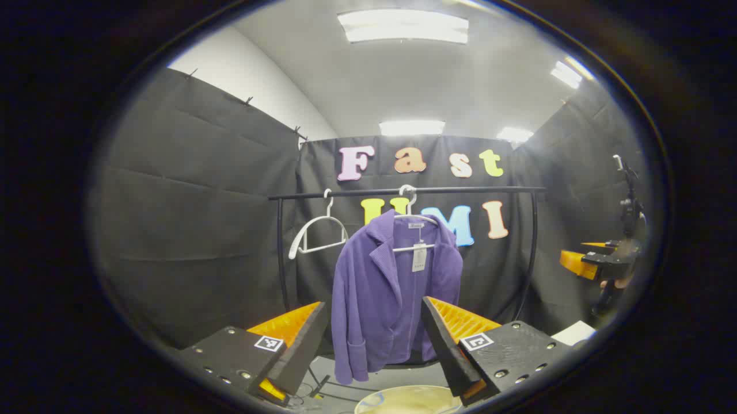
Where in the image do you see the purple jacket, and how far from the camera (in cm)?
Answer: (386, 288), 41.9 centimetres
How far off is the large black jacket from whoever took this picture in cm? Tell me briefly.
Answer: I'd need a view that shows the large black jacket, and this one doesn't.
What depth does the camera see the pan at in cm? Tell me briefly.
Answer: I don't see any pan in this image.
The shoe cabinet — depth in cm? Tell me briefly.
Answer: I'd need a view that shows the shoe cabinet, and this one doesn't.
